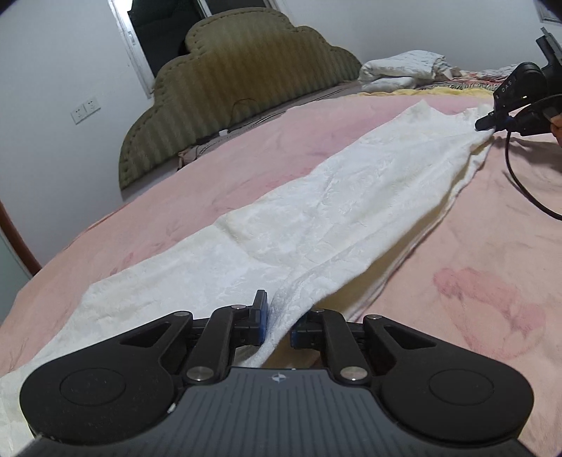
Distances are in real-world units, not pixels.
- The spot at 357,65 is how far from the spot at 333,127?
- around 190.0 cm
- I'd like to know which is nearer the camera: the spot at 357,65 or the spot at 103,168.
- the spot at 103,168
- The spot at 331,36 nearer to the lens than the spot at 454,338? Write 1 for yes and 0 for no.
- 0
- Can you tell if the spot at 333,127 is closer to the camera than the spot at 211,129? Write 1 for yes and 0 for no.
- 1
